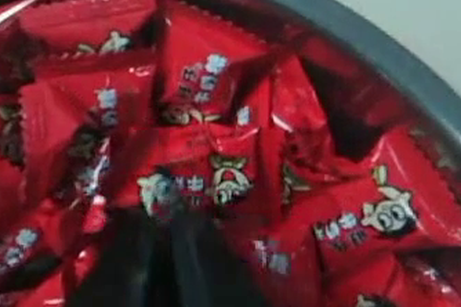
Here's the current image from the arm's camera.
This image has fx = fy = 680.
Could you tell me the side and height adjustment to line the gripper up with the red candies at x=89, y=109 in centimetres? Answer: 1.7cm left / 1.1cm up
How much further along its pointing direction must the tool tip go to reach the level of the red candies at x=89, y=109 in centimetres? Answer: about 4.3cm
